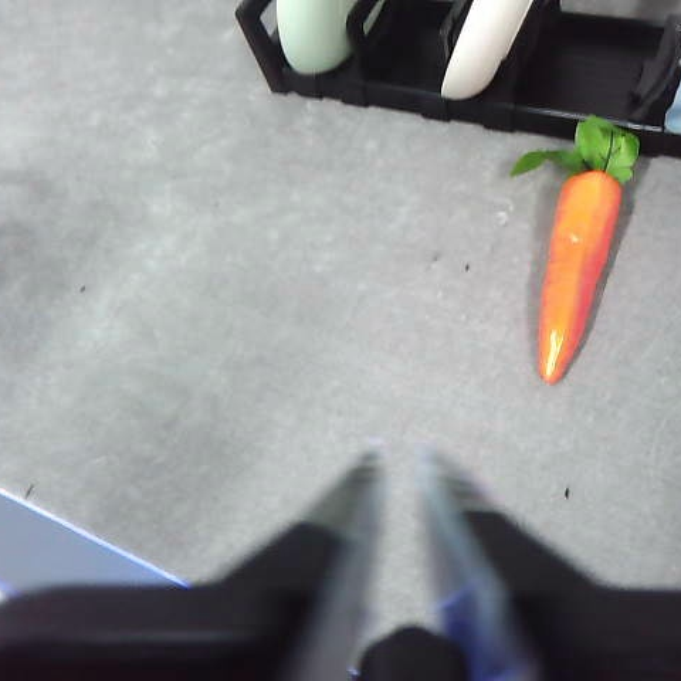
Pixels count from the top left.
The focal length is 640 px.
Distance and direction, both horizontal and vertical, from the gripper's aim to the carrot? Answer: right: 131 millimetres, up: 29 millimetres
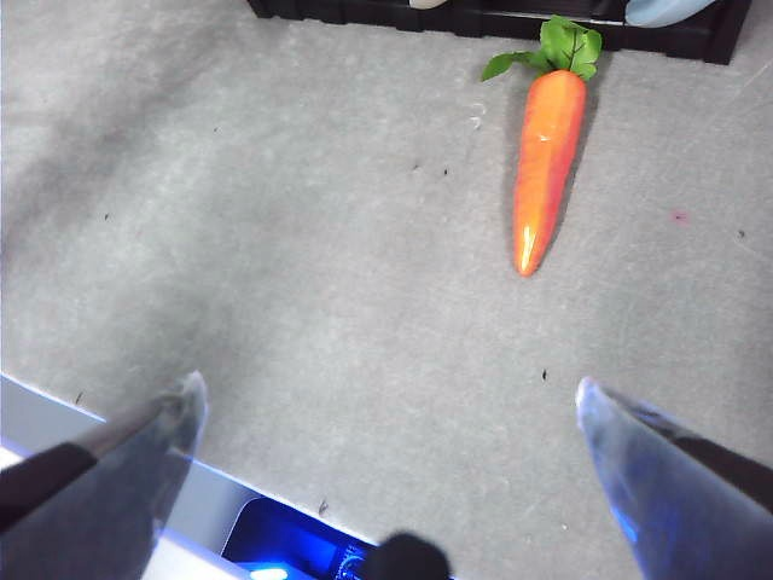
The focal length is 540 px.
Distance and direction, both horizontal and vertical, from the gripper's aim to the carrot @ (570, 48)? Answer: right: 121 millimetres, up: 90 millimetres
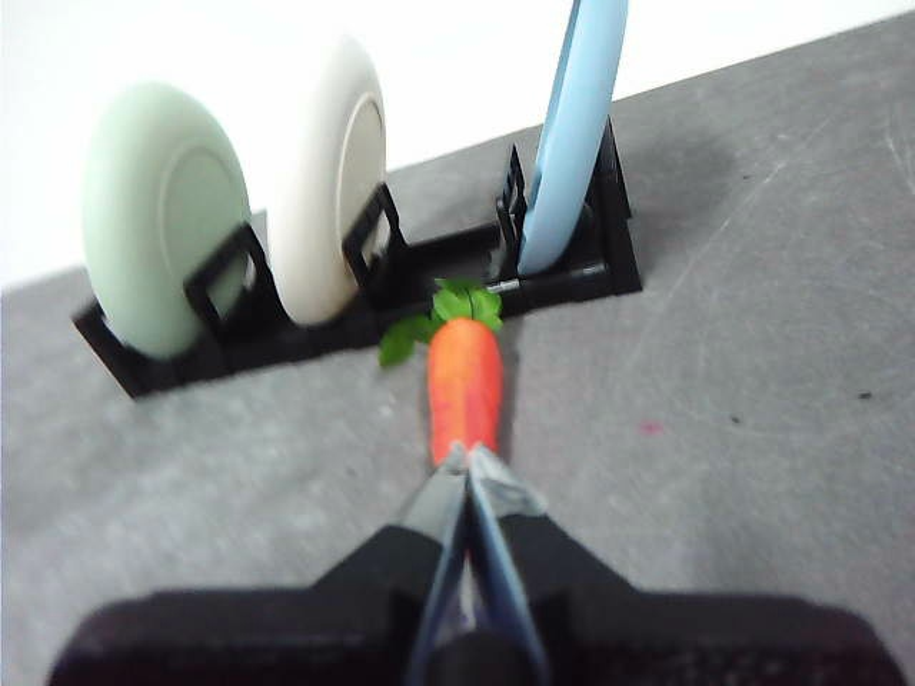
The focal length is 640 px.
Distance and direction, both horizontal and vertical, from the gripper's aim to the blue plate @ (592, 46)? Answer: right: 58 millimetres, up: 91 millimetres
